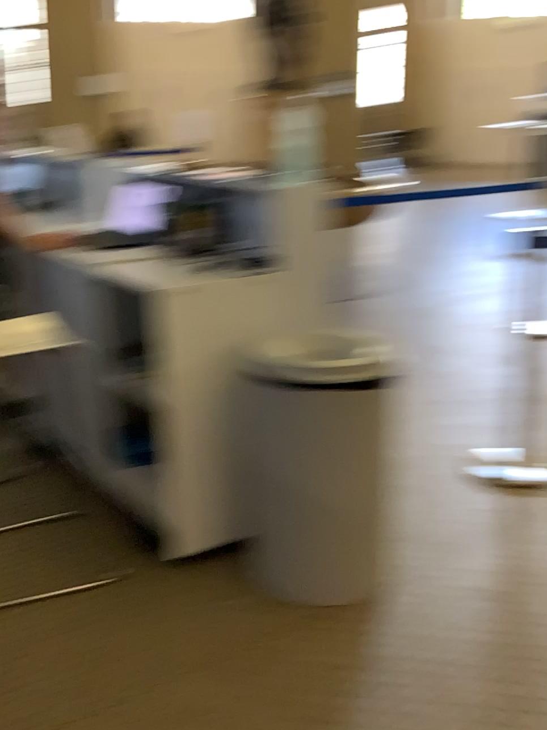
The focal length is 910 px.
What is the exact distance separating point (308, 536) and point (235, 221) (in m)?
1.35

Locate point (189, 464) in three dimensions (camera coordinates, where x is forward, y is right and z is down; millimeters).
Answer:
(2842, -262, 306)

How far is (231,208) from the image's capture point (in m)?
3.55

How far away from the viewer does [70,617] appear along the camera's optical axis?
263 cm

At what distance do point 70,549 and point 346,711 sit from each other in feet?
3.75

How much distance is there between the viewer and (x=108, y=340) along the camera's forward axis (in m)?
3.33

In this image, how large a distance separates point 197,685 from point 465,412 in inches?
88.1

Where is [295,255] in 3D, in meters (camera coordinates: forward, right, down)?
(3.02, 0.07, -0.36)

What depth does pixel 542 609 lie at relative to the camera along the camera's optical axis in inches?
107

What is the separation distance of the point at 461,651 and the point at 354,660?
0.29 meters

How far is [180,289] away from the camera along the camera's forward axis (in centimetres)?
279

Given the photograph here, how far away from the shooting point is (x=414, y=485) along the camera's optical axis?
11.6 feet

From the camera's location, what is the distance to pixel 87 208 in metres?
4.25

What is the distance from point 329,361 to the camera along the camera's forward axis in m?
2.66

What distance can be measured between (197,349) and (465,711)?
1.23 m

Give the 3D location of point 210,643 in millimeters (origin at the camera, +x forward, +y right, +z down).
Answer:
(2531, -173, 752)

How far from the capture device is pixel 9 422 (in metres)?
4.04
